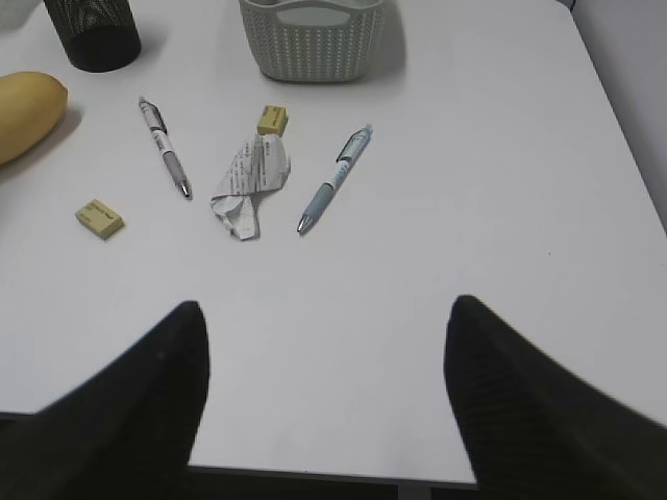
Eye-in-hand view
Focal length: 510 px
To put the eraser seen at (96, 216) where the pen seen at (360, 140) is, should it go right or left in the photo?
Answer: Right
In the photo, is the eraser seen at (96, 216) further right or further left than the paper seen at (261, 166)?
Answer: Left
For the eraser seen at (96, 216) to reach the pen seen at (360, 140), which vertical direction in the image does it need to move?
Answer: Up
Does the eraser seen at (96, 216) measure under 1.6 inches across?
Answer: Yes
